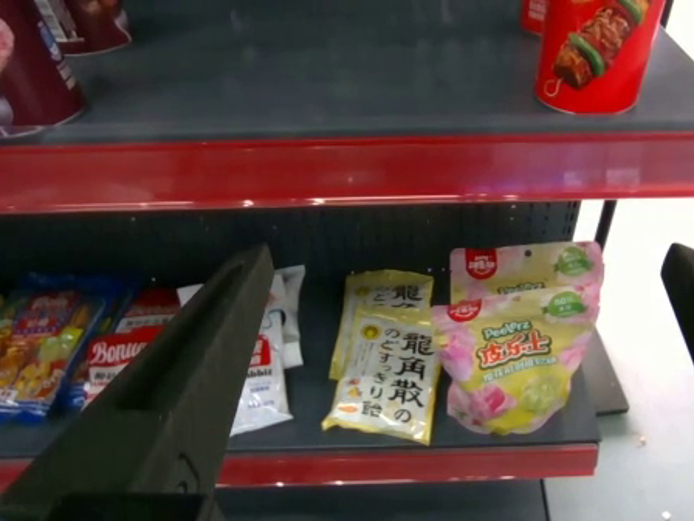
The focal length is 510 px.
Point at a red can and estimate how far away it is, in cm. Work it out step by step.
Position in the image: (601, 31)
Edge pixels: (541, 56), (648, 56)
Size in the image = 648 − 541 = 107 px
Actual size ≈ 5.9 cm
Depth = focal length × actual size ÷ size in the image = 510 × 5.9 ÷ 107 = 28.1 cm
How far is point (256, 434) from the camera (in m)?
0.623
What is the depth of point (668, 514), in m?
1.010
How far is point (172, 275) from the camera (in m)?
0.813
